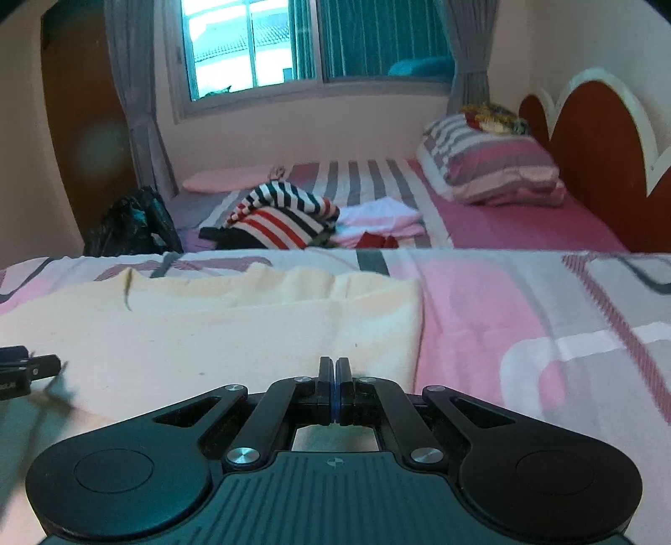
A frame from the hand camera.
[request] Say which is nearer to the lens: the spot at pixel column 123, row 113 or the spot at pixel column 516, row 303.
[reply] spot at pixel column 516, row 303
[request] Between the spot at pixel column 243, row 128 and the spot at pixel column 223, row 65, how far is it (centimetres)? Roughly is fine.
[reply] 47
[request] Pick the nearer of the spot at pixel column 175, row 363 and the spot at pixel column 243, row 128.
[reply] spot at pixel column 175, row 363
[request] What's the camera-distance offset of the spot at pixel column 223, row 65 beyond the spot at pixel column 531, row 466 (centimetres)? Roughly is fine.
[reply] 136
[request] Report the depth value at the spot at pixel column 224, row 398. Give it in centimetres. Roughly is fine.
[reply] 8
